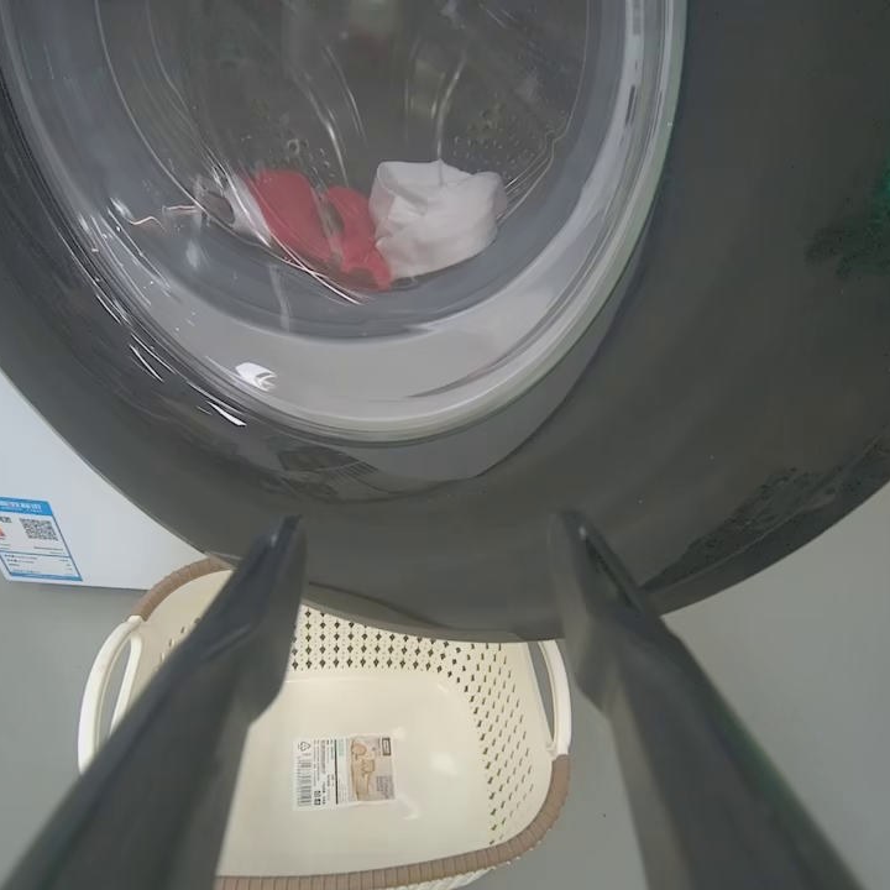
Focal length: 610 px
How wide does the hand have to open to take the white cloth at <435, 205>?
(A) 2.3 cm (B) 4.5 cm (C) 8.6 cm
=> (C)
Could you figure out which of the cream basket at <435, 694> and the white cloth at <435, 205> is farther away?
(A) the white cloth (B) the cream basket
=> (B)
